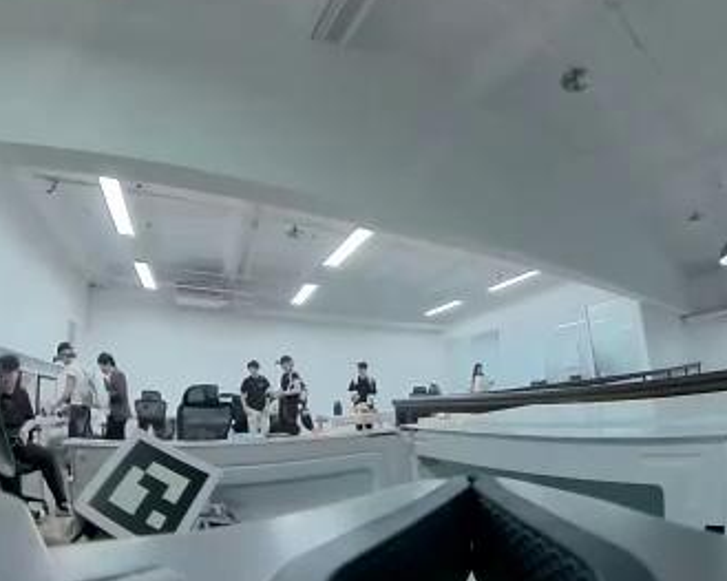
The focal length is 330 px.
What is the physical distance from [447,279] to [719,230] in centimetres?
449.5

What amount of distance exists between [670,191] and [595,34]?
2.325 m

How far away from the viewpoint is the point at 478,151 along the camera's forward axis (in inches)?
100.55

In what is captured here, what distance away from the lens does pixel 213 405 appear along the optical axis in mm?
2639

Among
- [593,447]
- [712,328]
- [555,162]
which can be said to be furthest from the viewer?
[712,328]

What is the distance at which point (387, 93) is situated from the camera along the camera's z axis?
7.573 feet

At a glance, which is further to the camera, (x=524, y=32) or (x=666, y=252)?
(x=666, y=252)

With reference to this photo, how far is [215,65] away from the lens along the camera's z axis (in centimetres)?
189.4

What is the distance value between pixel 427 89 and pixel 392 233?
1.242 meters

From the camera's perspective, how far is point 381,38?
230.3cm

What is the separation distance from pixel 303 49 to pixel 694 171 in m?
4.087

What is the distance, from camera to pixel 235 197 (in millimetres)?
1996

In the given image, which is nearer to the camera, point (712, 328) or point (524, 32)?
point (524, 32)

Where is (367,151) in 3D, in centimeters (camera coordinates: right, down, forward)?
(-0.2, -90.9, 217.4)

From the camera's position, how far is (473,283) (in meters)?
5.470

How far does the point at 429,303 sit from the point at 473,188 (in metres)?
3.514

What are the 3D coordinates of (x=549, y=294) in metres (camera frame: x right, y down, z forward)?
(2.957, 0.043, 4.813)

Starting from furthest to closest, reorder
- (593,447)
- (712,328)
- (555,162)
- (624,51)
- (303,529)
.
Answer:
1. (712,328)
2. (555,162)
3. (624,51)
4. (593,447)
5. (303,529)

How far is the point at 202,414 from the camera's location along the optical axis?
259.8 centimetres

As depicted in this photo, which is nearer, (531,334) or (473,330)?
(531,334)

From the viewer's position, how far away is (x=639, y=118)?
2.246 metres

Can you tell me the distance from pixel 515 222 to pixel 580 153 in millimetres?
1260

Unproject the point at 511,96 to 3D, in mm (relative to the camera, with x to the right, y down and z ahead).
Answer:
(1182, -1754, 2524)
